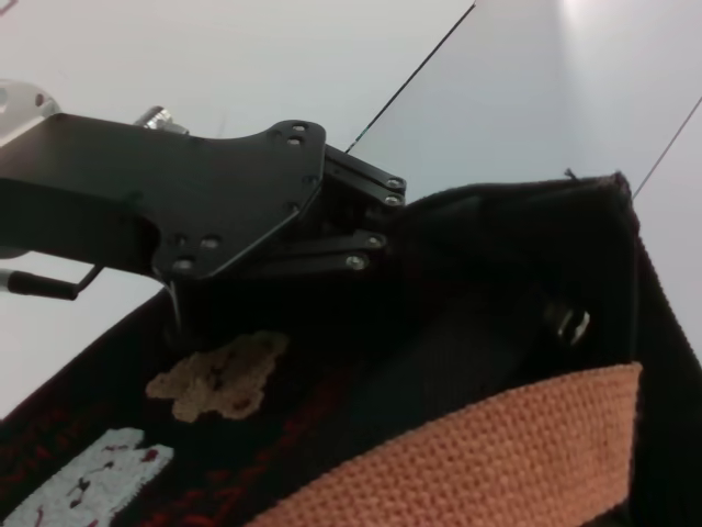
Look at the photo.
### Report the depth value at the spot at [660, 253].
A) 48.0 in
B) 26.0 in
B)

